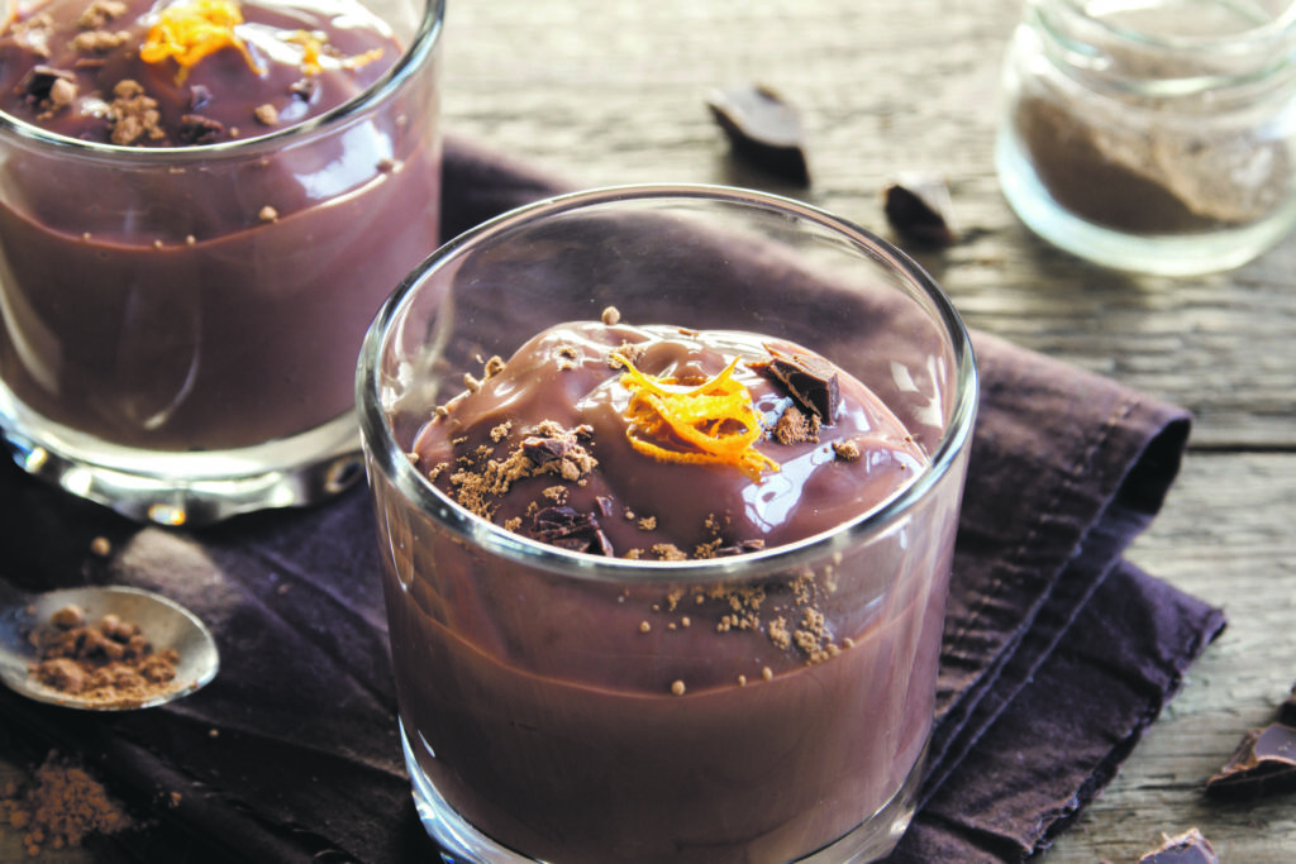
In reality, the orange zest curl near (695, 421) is 1.5 centimeters wide.
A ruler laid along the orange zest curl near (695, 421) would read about 2.2 centimeters.
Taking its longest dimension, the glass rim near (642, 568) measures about 7.4 centimeters.
